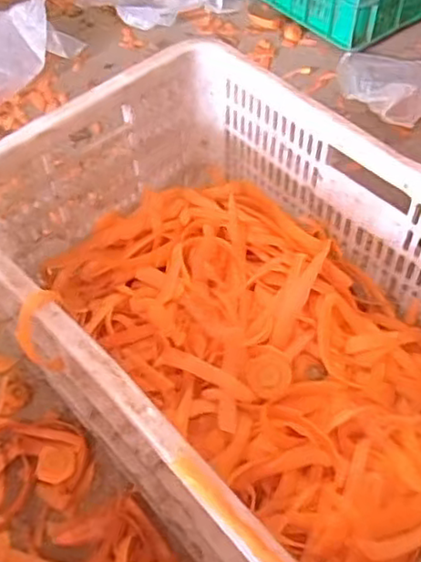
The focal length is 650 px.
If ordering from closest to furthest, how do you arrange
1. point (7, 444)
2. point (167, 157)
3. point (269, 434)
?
1. point (269, 434)
2. point (7, 444)
3. point (167, 157)

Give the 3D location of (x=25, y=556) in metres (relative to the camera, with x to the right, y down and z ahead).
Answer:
(-0.182, 0.265, 0.672)

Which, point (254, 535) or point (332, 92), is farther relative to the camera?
point (332, 92)

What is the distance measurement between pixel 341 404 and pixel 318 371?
4.0 cm

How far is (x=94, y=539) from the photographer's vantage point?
2.171ft

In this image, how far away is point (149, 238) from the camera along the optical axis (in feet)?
2.47

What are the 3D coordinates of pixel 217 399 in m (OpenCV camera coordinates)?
(0.007, 0.114, 0.664)

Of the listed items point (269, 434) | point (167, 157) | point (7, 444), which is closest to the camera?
point (269, 434)

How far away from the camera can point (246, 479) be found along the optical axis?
0.64 metres

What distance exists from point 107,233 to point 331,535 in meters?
0.41

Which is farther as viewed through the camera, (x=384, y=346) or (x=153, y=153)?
(x=153, y=153)

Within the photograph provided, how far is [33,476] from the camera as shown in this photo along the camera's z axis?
0.72 m

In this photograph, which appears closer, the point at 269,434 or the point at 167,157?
the point at 269,434

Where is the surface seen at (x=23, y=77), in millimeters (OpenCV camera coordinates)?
(-321, -352, 1071)

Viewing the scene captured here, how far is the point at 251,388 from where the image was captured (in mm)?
667

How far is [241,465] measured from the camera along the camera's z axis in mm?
652

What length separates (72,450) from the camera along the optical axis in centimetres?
73.3

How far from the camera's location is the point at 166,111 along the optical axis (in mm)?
750

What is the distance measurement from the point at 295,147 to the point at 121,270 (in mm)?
242

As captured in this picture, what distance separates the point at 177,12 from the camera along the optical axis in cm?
119.3

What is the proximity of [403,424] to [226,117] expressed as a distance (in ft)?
1.31

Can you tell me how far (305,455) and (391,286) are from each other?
0.726 ft

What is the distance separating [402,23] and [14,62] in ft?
2.33
